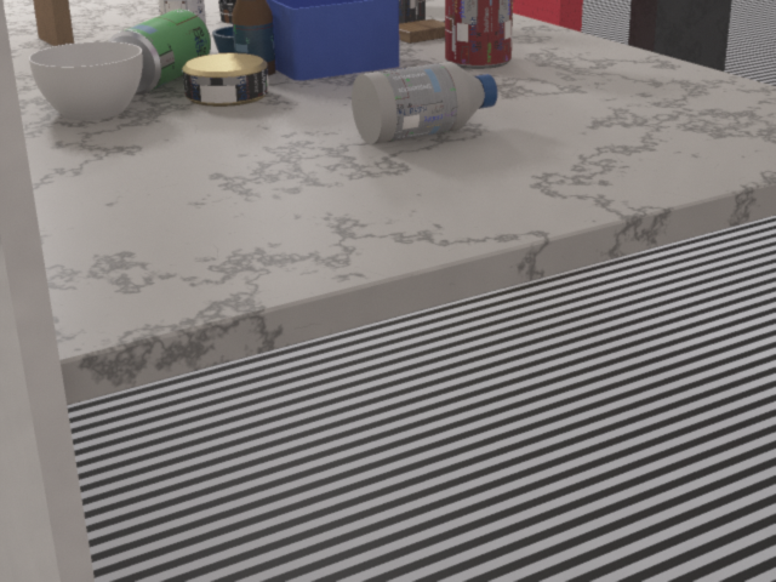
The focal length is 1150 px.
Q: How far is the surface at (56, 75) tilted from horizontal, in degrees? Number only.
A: 85
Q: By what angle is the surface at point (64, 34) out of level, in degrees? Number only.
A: 90
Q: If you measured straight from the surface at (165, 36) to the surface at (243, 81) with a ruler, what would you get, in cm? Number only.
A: 11
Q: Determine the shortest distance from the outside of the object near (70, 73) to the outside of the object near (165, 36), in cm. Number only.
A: 1
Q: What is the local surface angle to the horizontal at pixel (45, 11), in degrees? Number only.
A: 90
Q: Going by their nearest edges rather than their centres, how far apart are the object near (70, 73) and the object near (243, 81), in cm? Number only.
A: 4
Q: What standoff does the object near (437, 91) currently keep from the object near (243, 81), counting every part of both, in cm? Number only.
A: 15
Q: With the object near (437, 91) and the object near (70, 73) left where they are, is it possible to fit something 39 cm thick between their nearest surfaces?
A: No
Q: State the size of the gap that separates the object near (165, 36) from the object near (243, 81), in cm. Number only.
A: 2
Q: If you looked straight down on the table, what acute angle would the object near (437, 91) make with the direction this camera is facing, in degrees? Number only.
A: 64
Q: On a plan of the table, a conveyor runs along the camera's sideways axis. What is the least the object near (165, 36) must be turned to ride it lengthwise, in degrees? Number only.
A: 72
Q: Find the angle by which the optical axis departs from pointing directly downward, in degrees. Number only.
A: 65
